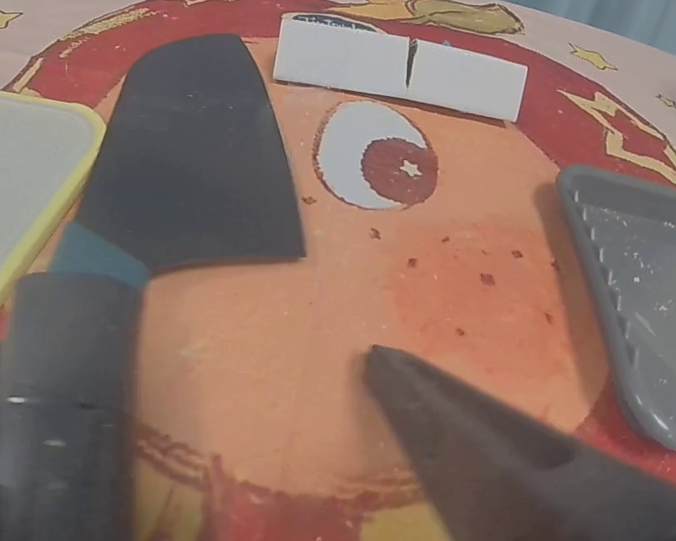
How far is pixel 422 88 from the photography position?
190 millimetres

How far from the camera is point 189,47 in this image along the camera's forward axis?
7.43 inches

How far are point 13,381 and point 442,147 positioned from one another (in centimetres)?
16.9

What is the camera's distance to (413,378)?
4.02 inches

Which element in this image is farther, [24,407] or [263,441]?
[263,441]

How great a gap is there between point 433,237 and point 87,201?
0.360ft

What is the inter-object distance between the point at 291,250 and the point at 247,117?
0.064 meters

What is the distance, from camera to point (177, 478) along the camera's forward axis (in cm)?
8.5

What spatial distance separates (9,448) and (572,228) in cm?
16.6

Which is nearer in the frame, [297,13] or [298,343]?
[298,343]

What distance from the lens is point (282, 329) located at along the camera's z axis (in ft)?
0.371

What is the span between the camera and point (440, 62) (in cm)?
18.5

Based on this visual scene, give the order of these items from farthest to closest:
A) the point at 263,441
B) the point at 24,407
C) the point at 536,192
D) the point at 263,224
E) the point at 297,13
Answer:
the point at 297,13, the point at 536,192, the point at 263,224, the point at 263,441, the point at 24,407

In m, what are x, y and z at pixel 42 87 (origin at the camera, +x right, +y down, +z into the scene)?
(-0.127, -0.076, 0.147)

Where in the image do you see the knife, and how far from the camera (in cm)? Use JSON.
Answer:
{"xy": [177, 167], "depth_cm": 13.3}

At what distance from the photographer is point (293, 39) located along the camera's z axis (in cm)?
17.5

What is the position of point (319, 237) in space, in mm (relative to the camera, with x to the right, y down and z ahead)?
(-5, -10, 135)

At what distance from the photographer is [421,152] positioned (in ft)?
0.572
